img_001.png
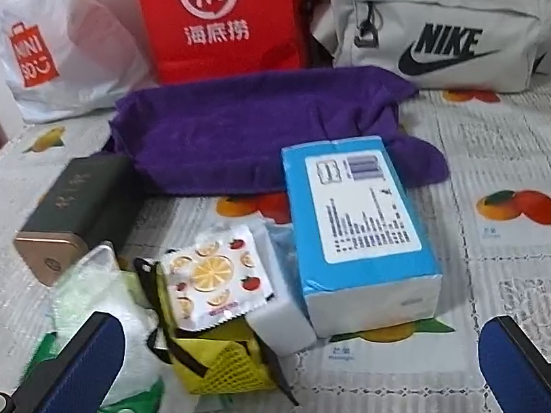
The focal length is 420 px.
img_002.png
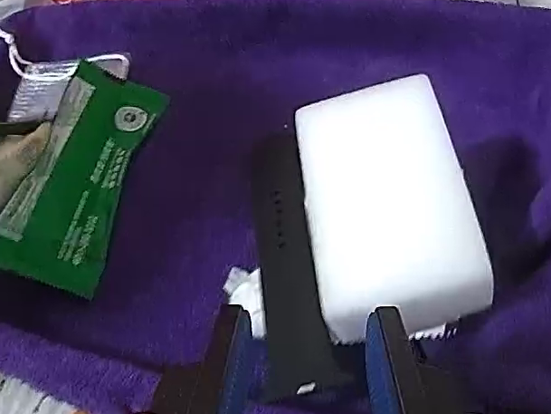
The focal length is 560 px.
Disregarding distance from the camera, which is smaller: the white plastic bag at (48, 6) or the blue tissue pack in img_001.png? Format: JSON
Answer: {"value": "blue tissue pack"}
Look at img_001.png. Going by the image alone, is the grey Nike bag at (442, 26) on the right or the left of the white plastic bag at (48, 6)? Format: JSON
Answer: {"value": "right"}
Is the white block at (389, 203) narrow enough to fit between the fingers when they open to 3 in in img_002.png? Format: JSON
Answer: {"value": true}
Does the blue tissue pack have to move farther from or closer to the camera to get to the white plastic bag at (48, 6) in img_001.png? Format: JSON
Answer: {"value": "farther"}
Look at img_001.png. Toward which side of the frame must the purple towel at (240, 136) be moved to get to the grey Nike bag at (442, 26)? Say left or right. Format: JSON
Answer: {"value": "right"}
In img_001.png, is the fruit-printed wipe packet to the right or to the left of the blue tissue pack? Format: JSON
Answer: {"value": "left"}
